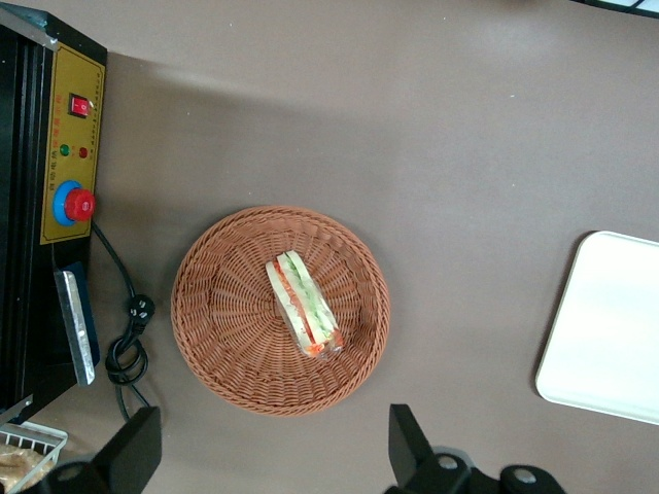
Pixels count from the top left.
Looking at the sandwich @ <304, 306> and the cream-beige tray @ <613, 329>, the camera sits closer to the sandwich.
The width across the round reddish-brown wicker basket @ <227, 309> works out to 29.2 centimetres.
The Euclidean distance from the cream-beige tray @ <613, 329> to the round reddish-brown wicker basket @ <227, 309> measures 56.5 centimetres.
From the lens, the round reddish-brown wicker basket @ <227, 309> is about 57.6 centimetres away.
